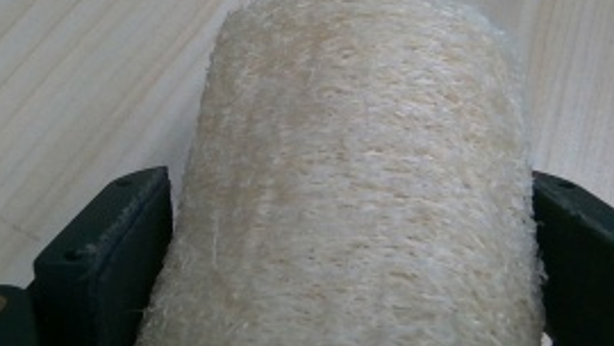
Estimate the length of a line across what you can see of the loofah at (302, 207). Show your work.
Real size ≈ 5.6 cm
Endpoints: (180, 207), (530, 207)
Size in the image = 530 - 180 = 350 px
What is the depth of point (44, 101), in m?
0.142
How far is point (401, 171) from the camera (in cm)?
6.7
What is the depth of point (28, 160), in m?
0.133
